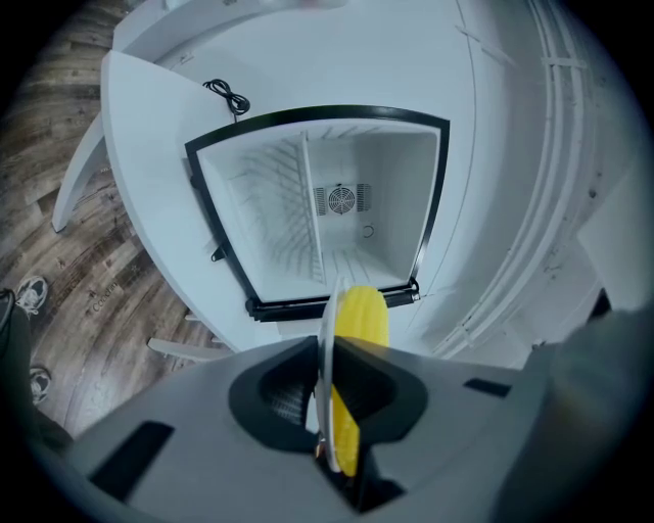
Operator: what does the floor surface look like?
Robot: It has a brown wood-grain plank pattern.
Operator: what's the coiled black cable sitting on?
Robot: the white table
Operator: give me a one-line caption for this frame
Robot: A gripper holding something yellow and white in front of an open, empty mini fridge on a white table.
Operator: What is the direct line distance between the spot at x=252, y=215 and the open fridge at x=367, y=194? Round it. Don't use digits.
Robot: thirty-four centimetres
